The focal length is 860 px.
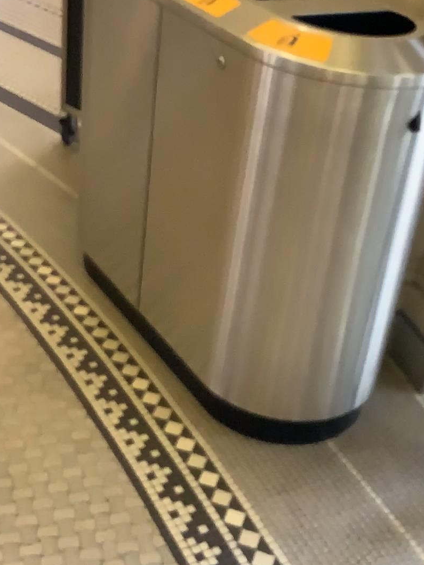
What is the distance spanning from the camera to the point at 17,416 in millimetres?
2183

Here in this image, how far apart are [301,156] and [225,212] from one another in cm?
24

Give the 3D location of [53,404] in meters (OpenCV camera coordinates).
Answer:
(-0.40, 0.31, 2.23)

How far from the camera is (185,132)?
2024 millimetres

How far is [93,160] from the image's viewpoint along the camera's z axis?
241 centimetres

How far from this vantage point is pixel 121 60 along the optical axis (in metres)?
2.20

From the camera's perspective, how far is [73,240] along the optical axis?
9.55ft

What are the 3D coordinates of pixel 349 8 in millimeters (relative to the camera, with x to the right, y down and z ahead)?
(324, -646, 2006)

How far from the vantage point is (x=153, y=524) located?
1931 millimetres

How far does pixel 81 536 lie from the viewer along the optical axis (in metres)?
1.89

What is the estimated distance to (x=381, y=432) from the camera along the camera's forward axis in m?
2.28

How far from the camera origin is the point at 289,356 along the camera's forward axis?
6.63ft

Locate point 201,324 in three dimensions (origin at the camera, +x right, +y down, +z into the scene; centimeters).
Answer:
(-3, 10, 214)

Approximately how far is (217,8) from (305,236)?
538 millimetres

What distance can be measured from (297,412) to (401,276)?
626 millimetres
